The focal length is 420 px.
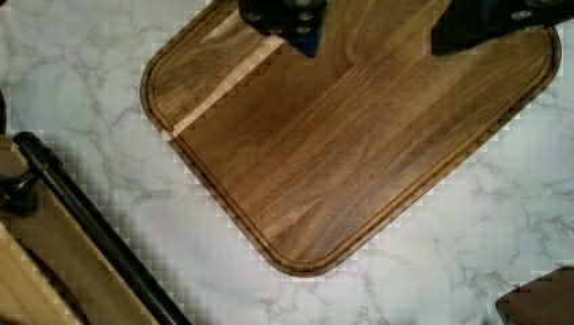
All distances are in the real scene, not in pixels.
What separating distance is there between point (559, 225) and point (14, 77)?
0.64 m

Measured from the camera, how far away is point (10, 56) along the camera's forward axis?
1.679 feet

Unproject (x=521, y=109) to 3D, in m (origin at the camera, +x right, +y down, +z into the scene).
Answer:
(0.240, -0.051, 0.441)

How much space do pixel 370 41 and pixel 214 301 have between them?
1.084ft

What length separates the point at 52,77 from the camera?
50.3 cm

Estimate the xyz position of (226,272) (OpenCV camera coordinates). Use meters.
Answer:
(-0.073, 0.126, 0.459)

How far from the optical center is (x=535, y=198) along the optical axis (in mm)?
438

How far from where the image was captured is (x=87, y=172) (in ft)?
1.59

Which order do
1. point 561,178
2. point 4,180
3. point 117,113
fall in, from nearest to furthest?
1. point 4,180
2. point 561,178
3. point 117,113

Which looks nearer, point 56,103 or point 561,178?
point 561,178

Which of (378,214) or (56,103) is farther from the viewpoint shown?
(56,103)

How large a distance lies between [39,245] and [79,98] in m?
0.19

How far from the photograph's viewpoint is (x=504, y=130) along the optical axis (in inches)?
17.38

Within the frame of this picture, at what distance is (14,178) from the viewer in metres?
0.40

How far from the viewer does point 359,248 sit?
0.43 metres

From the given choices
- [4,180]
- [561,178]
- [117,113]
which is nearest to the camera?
[4,180]

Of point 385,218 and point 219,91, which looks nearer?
point 385,218

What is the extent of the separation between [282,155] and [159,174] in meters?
0.14

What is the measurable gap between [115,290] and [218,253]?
4.28 inches

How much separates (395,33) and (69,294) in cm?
40.9

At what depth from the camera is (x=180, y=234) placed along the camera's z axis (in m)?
0.47

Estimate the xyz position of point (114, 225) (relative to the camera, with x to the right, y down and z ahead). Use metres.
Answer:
(-0.203, 0.077, 0.476)

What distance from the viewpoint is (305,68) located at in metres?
0.46
